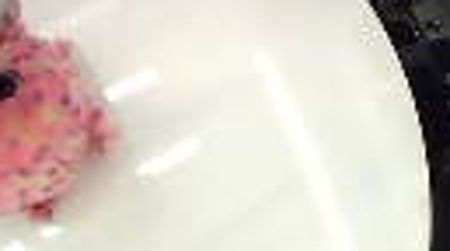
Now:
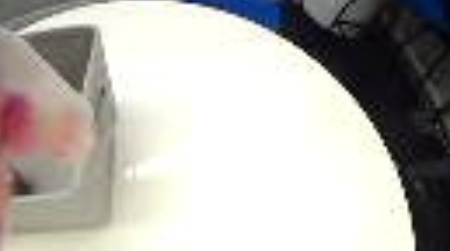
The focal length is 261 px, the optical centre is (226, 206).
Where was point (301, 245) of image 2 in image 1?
[157, 157]
